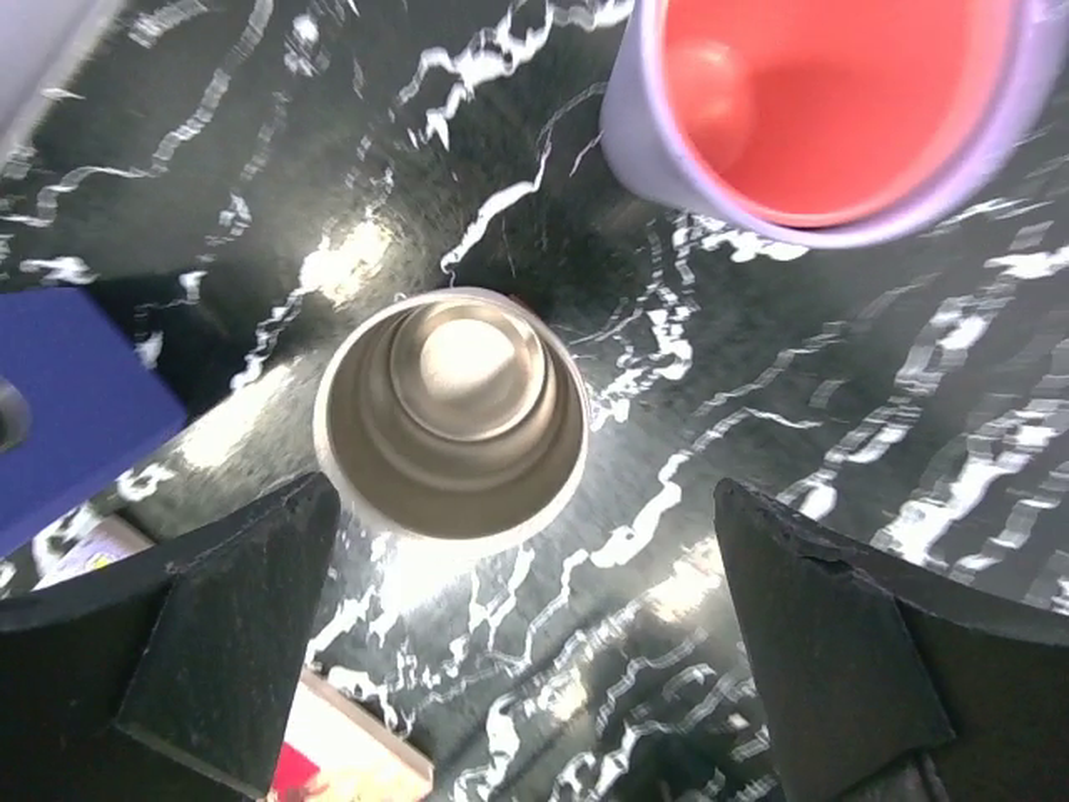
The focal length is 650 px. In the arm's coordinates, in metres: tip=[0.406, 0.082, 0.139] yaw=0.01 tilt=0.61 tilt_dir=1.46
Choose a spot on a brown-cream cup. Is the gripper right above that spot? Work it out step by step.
Brown-cream cup: at (451, 438)
Going straight down, the gripper lands at: (508, 384)
Error right in the image ≈ -0.022 m
Error up in the image ≈ -0.019 m
Image right, in the arm's axes = (cos(yaw), sin(yaw)) = (cos(0.01), sin(0.01)) = (1.000, 0.010)
Image up, in the arm's axes = (-sin(yaw), cos(yaw)) = (-0.010, 1.000)
Move = error right × image right + error up × image up = -0.022 × (1.000, 0.010) + (-0.019) × (-0.010, 1.000) = (-0.022, -0.019) m
Target = tip + move = (0.406, 0.082) + (-0.022, -0.019) = (0.384, 0.063) m
Distance to move = √((-0.022)² + (-0.019)²) = 0.029 m
Lined up (within 0.02 m)? 0.029 ≥ 0.02, so no
